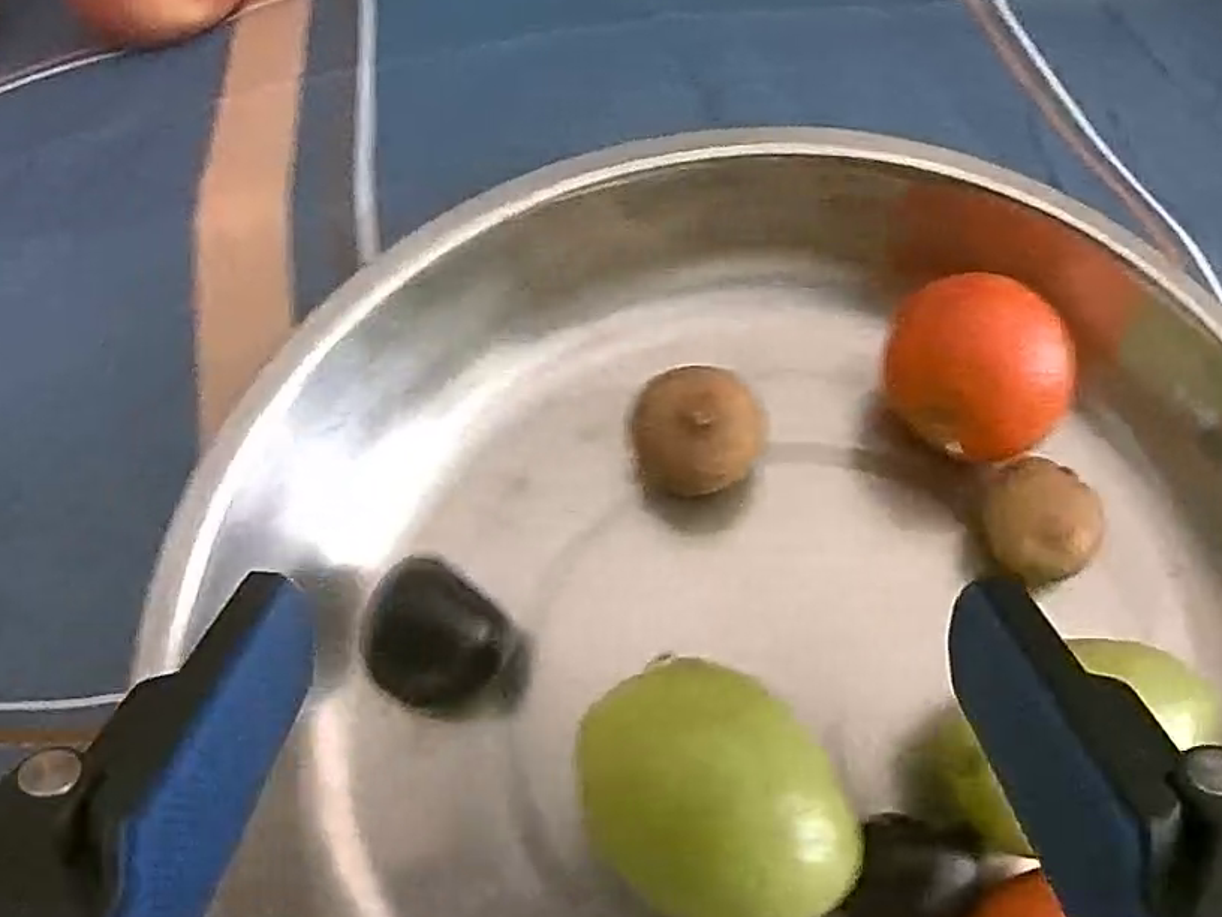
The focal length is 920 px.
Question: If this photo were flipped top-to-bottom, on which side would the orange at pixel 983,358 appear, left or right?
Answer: right

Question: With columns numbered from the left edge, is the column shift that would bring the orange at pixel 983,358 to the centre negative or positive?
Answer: negative

